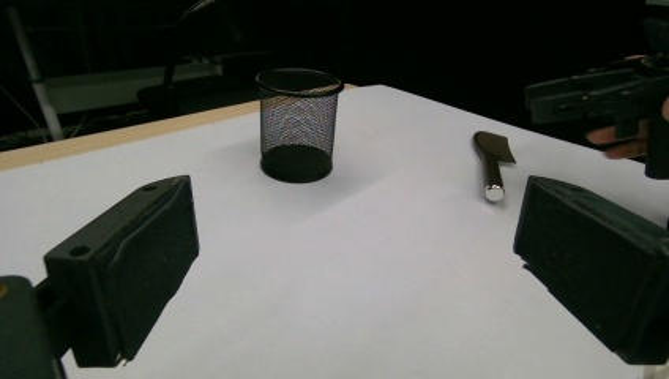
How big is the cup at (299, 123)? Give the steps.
True span: about 13.0 cm
Edge pixels: (299, 68), (299, 182)
Apparent span = 182 - 68 = 114 px
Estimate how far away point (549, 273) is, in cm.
8.7
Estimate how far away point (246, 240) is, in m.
0.283
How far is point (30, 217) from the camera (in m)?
0.283
